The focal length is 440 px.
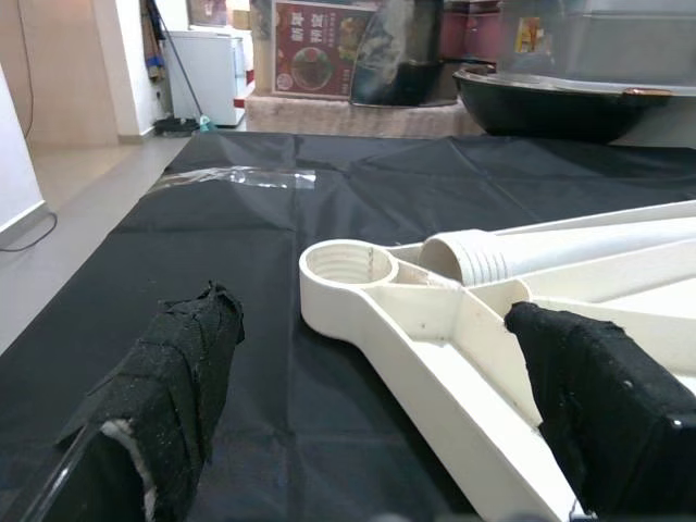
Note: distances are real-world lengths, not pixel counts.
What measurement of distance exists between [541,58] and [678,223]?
1.683 ft

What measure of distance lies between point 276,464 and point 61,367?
0.374 feet

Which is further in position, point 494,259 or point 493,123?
point 493,123

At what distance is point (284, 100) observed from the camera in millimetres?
952

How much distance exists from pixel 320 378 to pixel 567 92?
622 mm

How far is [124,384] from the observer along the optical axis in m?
0.063

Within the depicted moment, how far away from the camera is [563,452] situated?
82 mm

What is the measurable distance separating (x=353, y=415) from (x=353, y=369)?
29mm

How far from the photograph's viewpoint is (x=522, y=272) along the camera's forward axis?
0.248 meters

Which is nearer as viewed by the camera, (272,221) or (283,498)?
(283,498)

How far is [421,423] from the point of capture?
17.4 cm

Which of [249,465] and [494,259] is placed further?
[494,259]

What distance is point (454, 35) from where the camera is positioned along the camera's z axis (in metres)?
1.006

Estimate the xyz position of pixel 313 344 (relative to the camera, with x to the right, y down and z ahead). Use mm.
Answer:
(-21, 42, 223)

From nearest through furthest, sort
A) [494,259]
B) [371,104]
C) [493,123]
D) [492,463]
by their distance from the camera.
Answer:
[492,463]
[494,259]
[493,123]
[371,104]

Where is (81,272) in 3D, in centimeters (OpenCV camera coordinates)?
(-17.0, 0.7, 27.0)

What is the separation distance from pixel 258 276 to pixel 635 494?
0.780 ft

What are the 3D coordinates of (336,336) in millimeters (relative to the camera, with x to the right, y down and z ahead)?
(-10, 38, 224)

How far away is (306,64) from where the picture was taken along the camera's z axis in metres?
0.960

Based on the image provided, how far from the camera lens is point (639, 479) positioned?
0.064 metres

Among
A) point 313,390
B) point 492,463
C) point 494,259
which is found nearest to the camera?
point 492,463

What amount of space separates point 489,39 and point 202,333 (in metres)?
1.017

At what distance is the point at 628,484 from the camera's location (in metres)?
0.065
